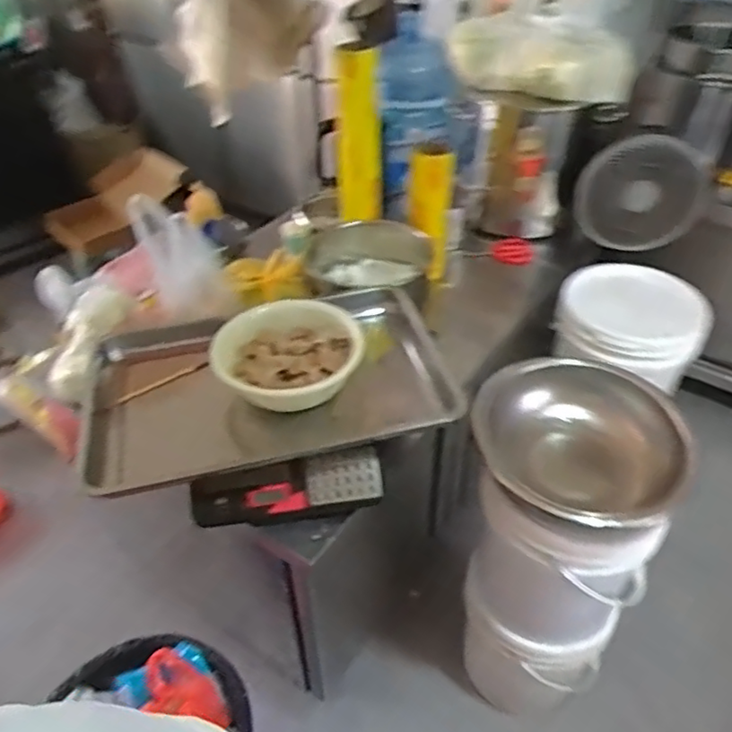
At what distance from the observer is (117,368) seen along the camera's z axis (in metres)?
1.120

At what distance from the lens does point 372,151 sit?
1.431m

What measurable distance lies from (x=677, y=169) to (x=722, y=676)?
4.740 ft

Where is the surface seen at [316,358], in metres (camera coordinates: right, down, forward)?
(-0.084, -0.013, 1.042)

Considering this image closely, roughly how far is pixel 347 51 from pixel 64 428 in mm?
1294

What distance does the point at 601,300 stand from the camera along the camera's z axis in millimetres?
1451

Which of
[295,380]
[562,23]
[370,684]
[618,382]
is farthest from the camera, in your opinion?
[562,23]

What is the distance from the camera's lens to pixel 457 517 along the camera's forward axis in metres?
1.686

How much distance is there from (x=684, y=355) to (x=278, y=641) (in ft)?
3.913

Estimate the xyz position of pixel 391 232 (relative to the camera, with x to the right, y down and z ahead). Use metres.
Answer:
(0.060, -0.311, 1.443)

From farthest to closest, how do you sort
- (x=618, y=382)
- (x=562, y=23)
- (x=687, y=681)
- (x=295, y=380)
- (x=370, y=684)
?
(x=687, y=681) > (x=562, y=23) > (x=370, y=684) > (x=618, y=382) > (x=295, y=380)

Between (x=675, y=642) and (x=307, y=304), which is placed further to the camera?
(x=675, y=642)

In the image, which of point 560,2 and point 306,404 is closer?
point 306,404

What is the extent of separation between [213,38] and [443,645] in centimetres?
170.4

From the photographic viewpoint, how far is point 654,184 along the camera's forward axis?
151.4 cm

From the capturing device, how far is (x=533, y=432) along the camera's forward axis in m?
1.111

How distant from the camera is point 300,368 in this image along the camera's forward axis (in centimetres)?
103.3

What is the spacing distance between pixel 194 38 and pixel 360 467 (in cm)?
82.8

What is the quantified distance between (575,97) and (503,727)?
1.473 metres

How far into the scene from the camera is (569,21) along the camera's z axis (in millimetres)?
1638

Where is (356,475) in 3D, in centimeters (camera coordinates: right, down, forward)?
(-1.5, 18.0, 101.5)

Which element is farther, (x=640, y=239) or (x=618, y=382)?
(x=640, y=239)

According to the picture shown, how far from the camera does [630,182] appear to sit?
1.512 meters
